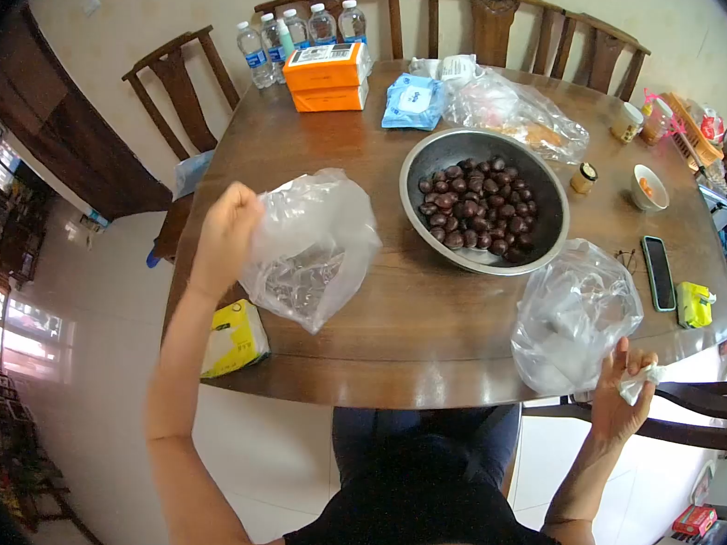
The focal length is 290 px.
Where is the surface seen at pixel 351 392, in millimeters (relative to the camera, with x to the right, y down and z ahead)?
(-18, 173, 385)

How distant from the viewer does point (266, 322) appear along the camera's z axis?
0.424 metres

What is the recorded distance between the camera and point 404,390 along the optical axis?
1.218ft

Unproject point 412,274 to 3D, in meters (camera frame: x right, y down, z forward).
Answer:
(0.075, 0.003, 0.431)

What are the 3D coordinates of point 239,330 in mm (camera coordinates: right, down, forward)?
(-174, 82, 369)

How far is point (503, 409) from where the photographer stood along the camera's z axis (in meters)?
0.487

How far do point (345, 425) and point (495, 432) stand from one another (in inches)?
12.28

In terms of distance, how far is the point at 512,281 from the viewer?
41.6 centimetres

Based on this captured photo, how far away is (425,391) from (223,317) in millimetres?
310

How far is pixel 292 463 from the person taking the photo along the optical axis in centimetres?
93.5

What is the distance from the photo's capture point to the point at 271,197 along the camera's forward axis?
0.874 feet

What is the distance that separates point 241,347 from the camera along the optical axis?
1.190 ft

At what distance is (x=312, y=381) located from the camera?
0.393m

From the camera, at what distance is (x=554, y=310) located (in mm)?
332
